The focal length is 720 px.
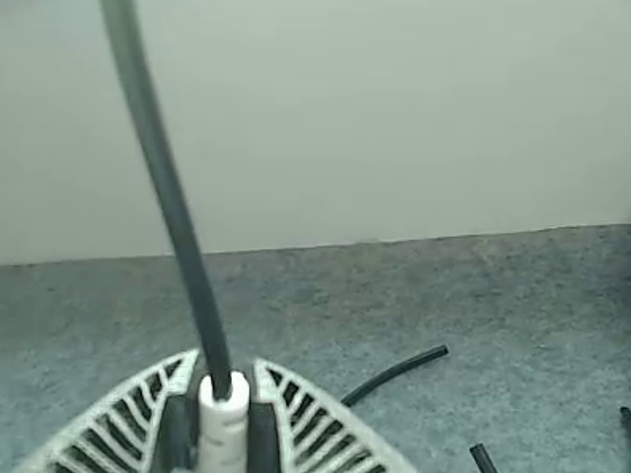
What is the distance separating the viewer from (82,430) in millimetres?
95

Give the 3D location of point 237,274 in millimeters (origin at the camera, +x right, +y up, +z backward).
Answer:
(-55, -27, -508)

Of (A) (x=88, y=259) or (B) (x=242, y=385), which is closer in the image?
(B) (x=242, y=385)

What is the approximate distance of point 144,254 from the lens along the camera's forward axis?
57.5 centimetres

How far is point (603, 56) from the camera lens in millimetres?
392

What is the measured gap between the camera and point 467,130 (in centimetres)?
43.7

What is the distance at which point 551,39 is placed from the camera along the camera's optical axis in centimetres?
39.5

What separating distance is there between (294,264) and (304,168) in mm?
67

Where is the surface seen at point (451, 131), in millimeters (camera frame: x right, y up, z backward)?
(81, 63, -439)

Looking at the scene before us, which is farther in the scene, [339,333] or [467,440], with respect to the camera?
[339,333]

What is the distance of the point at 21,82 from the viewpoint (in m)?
0.53

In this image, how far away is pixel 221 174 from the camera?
1.675ft

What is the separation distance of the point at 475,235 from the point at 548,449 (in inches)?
7.42

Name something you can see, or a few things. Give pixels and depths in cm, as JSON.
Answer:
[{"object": "white two-prong plug", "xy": [219, 446], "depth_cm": 11.1}]

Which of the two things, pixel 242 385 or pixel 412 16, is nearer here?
pixel 242 385

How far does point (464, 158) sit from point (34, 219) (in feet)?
1.19

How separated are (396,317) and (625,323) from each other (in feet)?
0.38

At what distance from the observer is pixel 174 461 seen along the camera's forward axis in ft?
0.36
